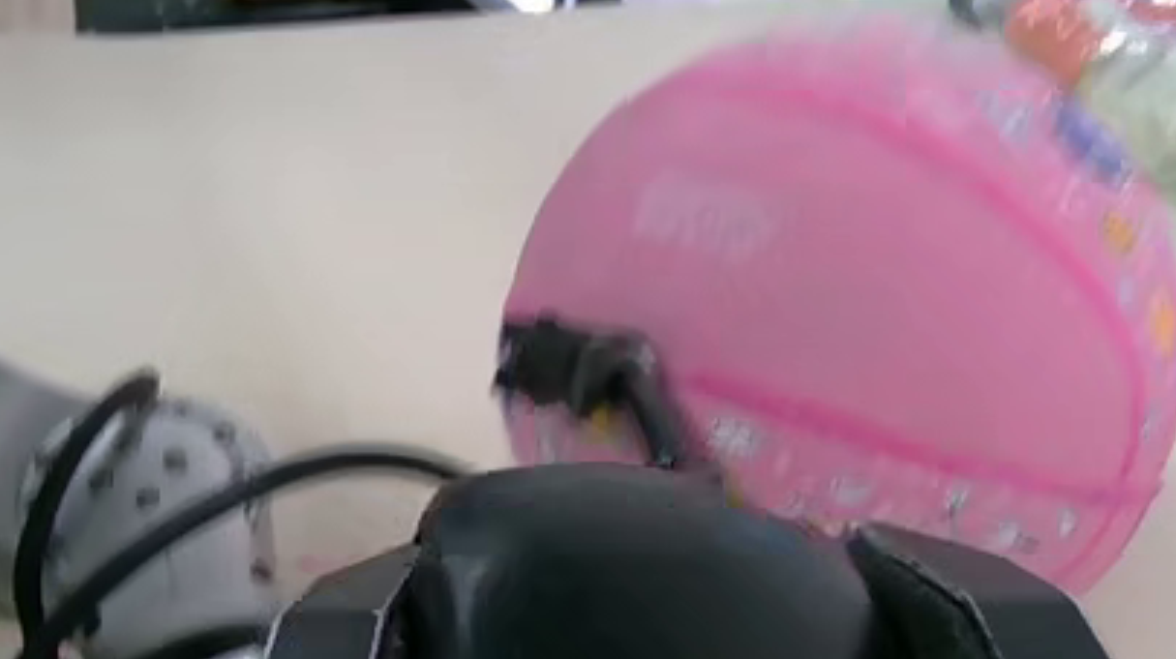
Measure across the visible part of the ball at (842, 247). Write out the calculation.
Real span ≈ 15.5 cm
Edges: (641, 95), (1157, 486)
Span in the image = √((1157 - 641)² + (486 - 95)²) = 647 px
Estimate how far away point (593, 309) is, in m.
0.258
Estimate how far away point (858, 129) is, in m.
0.245
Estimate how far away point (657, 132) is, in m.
0.267
